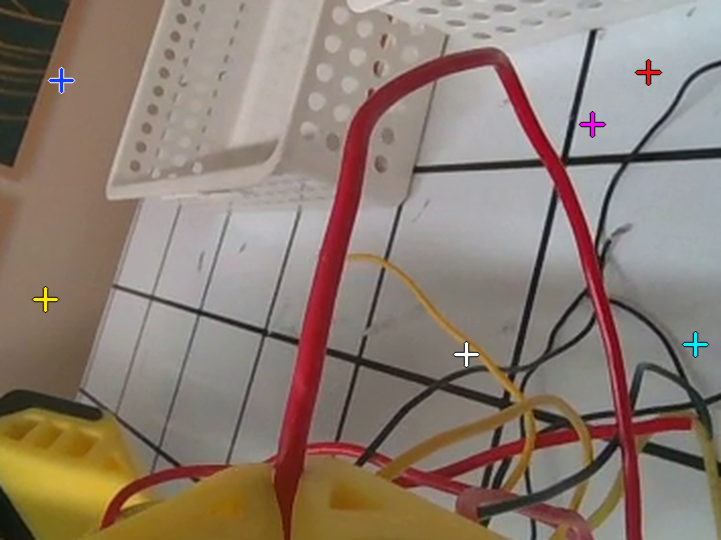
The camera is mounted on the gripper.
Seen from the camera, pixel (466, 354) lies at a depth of 348 mm.
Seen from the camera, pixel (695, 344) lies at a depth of 269 mm.
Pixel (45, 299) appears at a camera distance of 774 mm.
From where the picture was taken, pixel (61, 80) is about 771 mm away.
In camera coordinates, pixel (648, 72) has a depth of 311 mm.
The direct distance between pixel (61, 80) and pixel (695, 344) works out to 681 mm.
